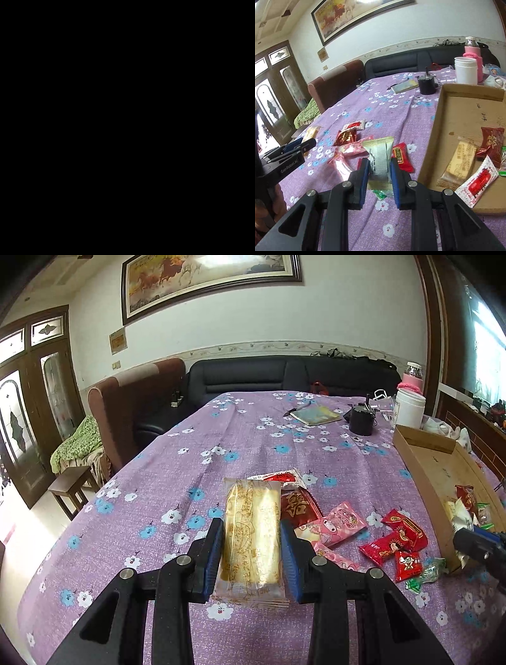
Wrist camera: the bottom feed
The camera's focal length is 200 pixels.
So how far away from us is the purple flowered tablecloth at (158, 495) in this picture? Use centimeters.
25.4 cm

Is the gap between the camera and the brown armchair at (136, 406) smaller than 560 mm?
no

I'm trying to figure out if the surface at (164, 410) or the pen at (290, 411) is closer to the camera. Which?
the pen at (290, 411)

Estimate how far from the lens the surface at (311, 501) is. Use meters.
0.205 m

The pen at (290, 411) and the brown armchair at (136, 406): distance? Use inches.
45.9 in

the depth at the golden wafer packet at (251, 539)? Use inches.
4.4 in

